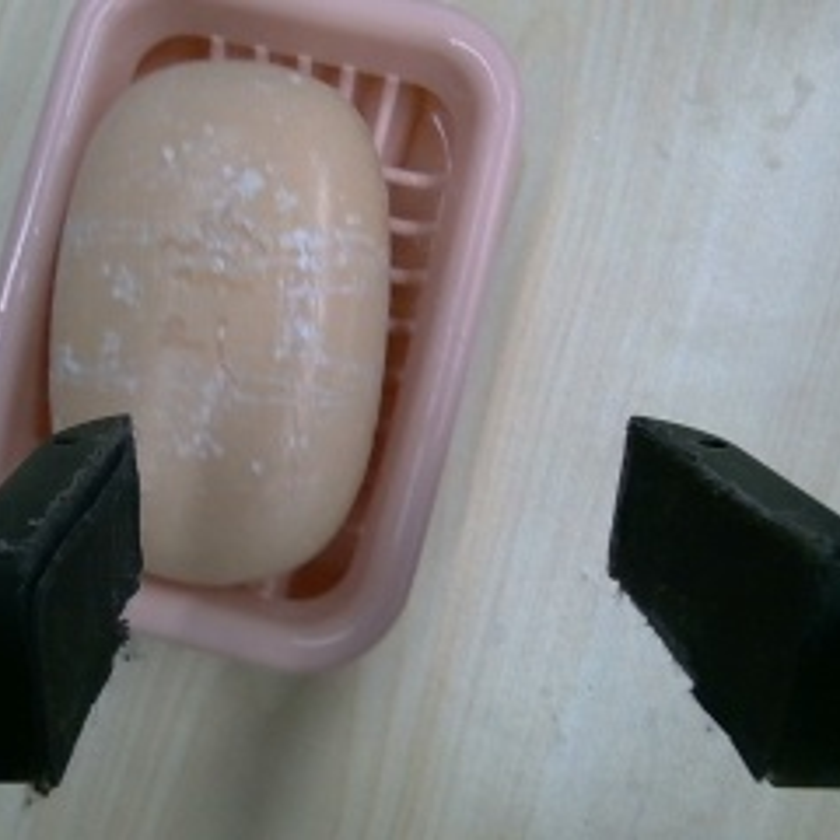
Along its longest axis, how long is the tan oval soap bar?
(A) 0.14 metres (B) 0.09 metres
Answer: B
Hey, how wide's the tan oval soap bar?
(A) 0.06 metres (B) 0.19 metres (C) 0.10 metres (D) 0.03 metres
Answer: A
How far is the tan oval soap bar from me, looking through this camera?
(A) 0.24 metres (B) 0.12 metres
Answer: B
